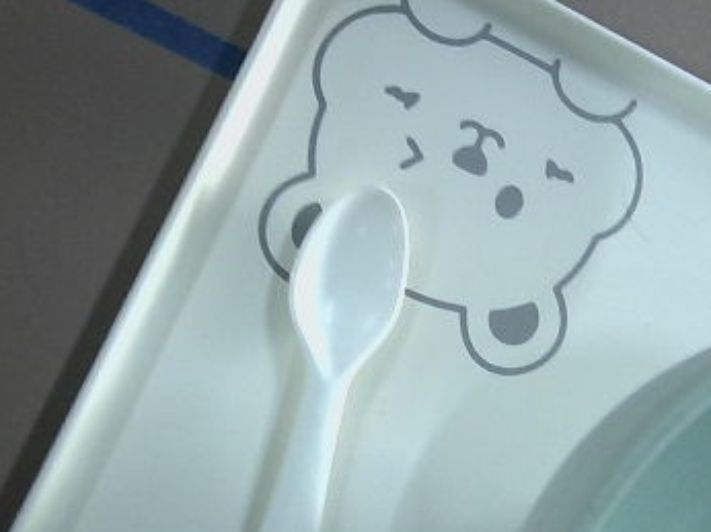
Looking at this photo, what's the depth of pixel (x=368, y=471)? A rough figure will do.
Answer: 11 in
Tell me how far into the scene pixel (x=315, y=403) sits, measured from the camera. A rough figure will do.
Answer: 11 in
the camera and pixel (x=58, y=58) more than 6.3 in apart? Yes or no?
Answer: yes
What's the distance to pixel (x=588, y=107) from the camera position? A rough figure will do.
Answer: 12 in
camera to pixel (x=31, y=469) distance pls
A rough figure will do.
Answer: 10 in
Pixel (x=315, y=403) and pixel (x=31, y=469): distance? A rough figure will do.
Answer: 3 in
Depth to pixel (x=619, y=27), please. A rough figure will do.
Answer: 12 in
